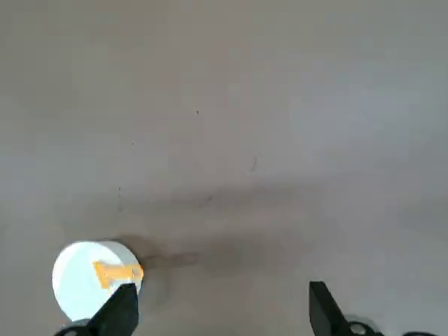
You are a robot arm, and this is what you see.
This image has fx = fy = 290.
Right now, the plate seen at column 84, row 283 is thirty-five centimetres from the gripper tips.
